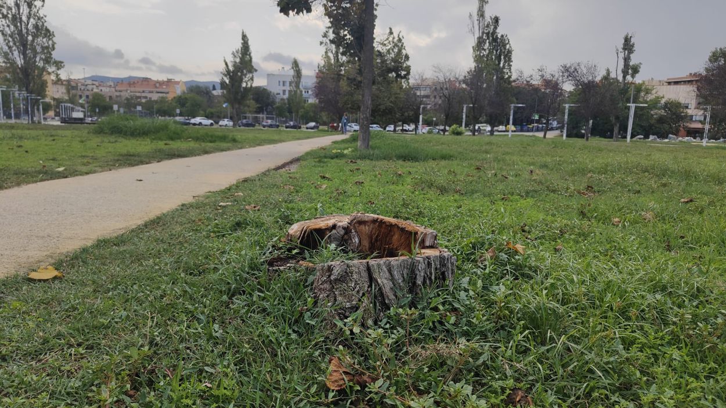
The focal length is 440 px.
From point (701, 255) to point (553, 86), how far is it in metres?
37.6

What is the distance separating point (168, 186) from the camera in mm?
7105

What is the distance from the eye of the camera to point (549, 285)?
8.31ft

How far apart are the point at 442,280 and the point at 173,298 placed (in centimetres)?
158

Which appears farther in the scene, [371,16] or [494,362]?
[371,16]

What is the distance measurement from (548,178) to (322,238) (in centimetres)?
593

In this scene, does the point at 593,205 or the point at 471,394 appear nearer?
the point at 471,394

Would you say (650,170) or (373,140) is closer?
(650,170)

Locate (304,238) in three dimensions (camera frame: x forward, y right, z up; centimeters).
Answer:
(280, -37, -22)

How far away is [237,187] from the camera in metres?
6.79

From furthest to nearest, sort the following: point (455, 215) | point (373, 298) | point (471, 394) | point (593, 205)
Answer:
1. point (593, 205)
2. point (455, 215)
3. point (373, 298)
4. point (471, 394)

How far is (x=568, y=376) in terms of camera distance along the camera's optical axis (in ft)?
6.18

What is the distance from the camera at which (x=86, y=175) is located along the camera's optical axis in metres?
7.88

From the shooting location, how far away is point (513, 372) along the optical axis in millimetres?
1889

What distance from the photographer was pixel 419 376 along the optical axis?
1874 mm

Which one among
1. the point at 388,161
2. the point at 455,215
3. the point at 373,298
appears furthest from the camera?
the point at 388,161

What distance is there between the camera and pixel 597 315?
7.36ft

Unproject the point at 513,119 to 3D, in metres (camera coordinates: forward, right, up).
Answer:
(61.50, 21.09, 11.78)

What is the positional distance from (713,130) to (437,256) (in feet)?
202

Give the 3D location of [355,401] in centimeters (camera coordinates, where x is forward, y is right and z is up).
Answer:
(181, -3, -82)

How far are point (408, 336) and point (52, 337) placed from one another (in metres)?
1.77

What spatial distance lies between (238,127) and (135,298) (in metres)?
53.1

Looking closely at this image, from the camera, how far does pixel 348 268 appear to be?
7.25 feet
